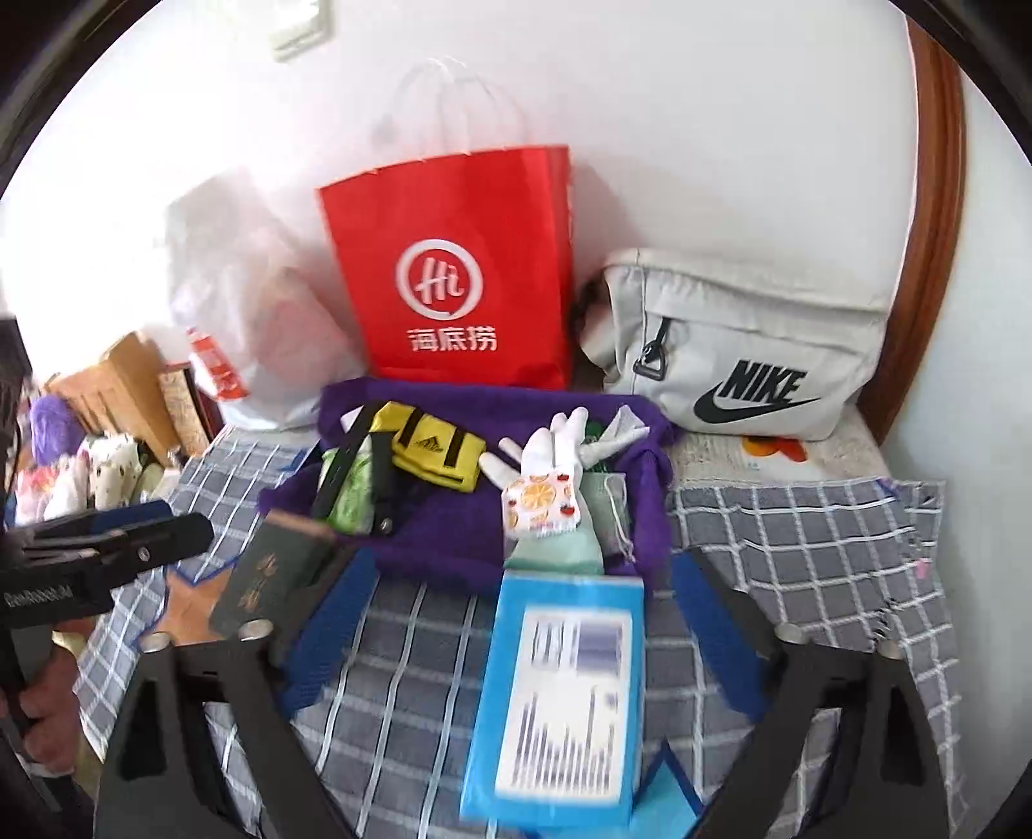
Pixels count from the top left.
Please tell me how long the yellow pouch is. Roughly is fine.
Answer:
close to 11 cm
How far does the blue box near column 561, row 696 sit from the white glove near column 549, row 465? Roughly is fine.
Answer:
roughly 20 cm
